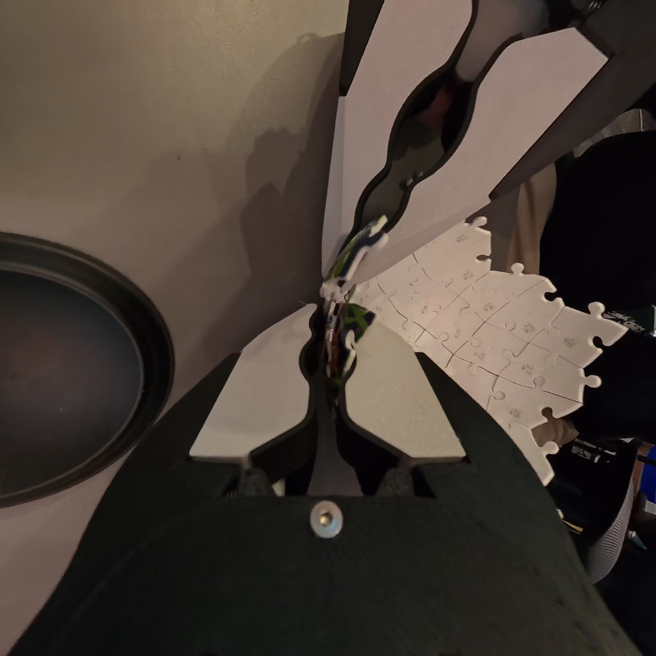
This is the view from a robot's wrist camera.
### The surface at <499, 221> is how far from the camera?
24.8 cm

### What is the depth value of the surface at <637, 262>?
24.2 cm

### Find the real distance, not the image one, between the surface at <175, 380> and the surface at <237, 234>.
7.1 cm

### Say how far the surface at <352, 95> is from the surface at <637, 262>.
30.5 cm

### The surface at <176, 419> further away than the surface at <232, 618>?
yes

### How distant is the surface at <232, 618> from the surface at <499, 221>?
30.1 cm

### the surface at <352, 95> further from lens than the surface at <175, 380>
no

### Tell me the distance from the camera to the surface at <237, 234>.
12.6 cm

